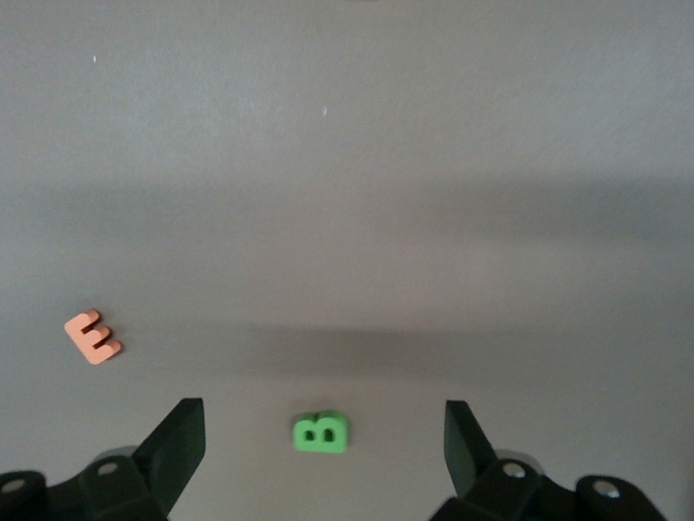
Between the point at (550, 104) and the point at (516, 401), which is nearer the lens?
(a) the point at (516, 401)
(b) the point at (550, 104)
b
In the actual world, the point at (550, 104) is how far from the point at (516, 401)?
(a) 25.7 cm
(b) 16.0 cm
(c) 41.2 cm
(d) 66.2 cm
b
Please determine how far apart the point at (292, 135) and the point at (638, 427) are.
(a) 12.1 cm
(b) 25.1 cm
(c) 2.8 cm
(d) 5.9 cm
b
